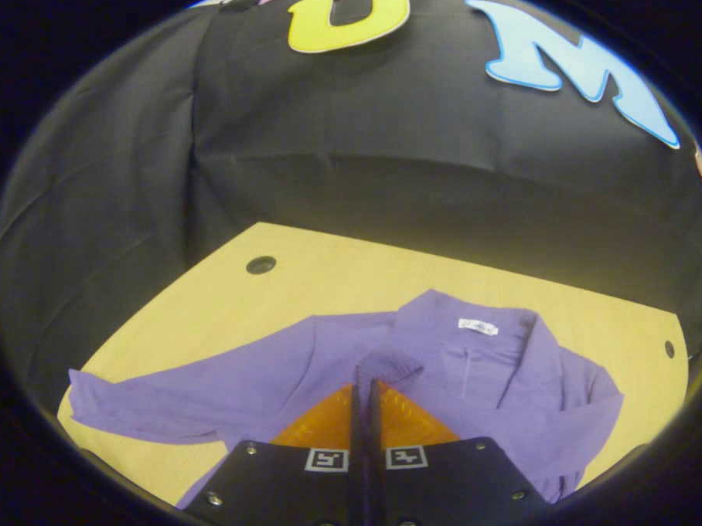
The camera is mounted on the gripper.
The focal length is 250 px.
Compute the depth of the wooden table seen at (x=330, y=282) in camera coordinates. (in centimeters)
36.6 centimetres
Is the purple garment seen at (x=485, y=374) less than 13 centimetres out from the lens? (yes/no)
no
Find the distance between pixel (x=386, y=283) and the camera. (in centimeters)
35.6 centimetres
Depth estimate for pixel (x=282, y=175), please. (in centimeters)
48.9 centimetres
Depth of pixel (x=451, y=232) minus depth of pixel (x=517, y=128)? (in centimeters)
14.4 centimetres
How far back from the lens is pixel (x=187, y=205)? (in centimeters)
70.9 centimetres
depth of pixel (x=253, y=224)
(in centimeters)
62.1 centimetres
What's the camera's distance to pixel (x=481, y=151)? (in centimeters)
29.1 centimetres
